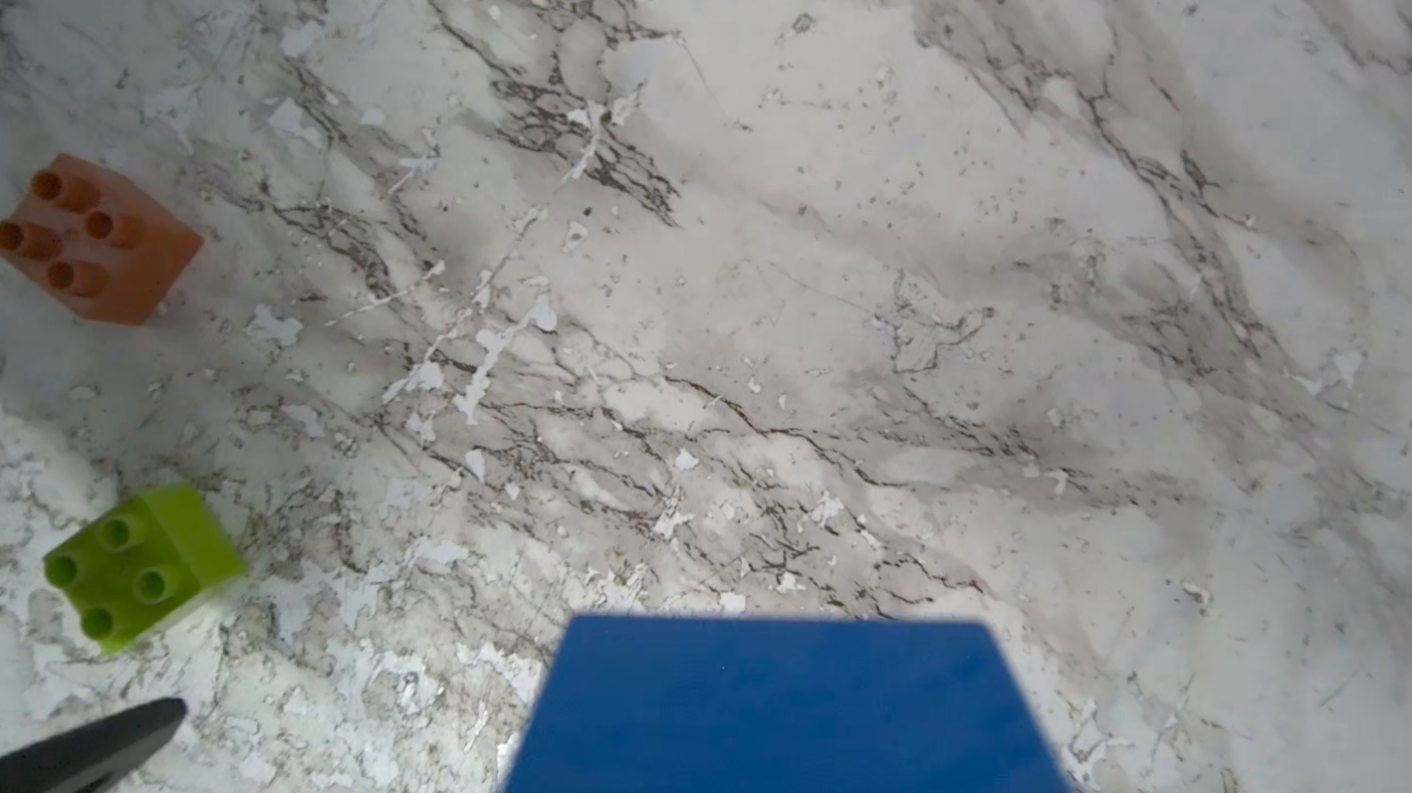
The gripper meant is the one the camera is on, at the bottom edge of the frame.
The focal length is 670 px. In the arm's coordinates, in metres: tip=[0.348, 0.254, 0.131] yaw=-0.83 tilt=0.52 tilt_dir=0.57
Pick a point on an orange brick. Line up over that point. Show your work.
Orange brick: at (94, 239)
Going straight down, the gripper lands at: (711, 579)
Gap right in the image ≈ -0.171 m
Gap up in the image ≈ 0.093 m
Image right, in the arm's axes = (cos(yaw), sin(yaw)) = (cos(-0.83), sin(-0.83)) = (0.675, -0.738)
Image up, in the arm's axes = (-sin(yaw), cos(yaw)) = (0.738, 0.675)
Move = gap right * image right + gap up * image up = -0.171 * (0.675, -0.738) + 0.093 * (0.738, 0.675) = (-0.047, 0.189) m
Target = tip + move = (0.348, 0.254) + (-0.047, 0.189) = (0.301, 0.443) m
Length of the move = sqrt((-0.047)^2 + 0.189^2) = 0.195 m
Already lined up (within 0.02 m)? 0.195 >= 0.02, so no
